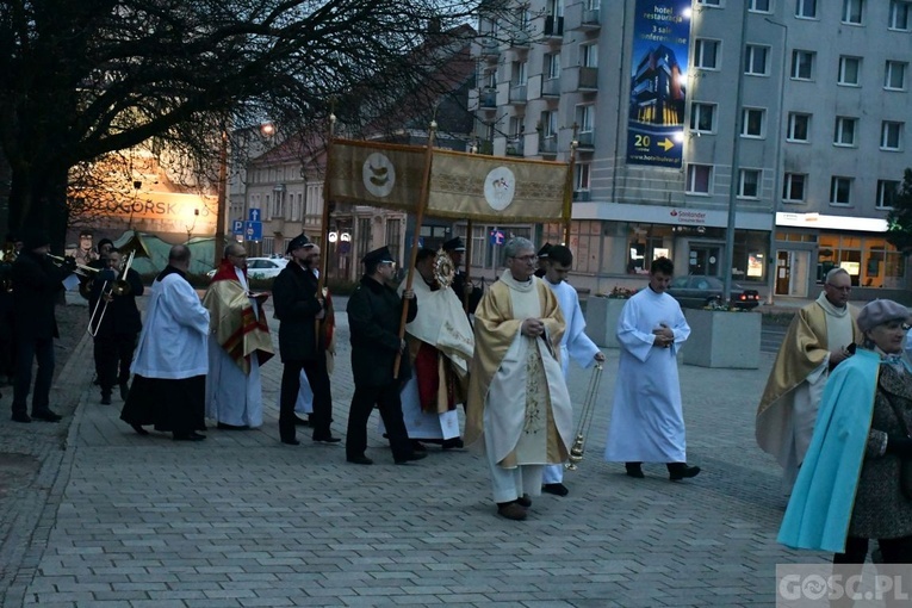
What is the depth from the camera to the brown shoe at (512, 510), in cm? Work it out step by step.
Edge pixels: (496, 511), (526, 511)
Real size across the view ~ 19.1 cm
Size in pixels = 526 - 496 = 30 px
Focal length ~ 1390 px
Depth = focal length * real size / size in pixels = 1390 * 19.1 / 30 = 885.0 cm
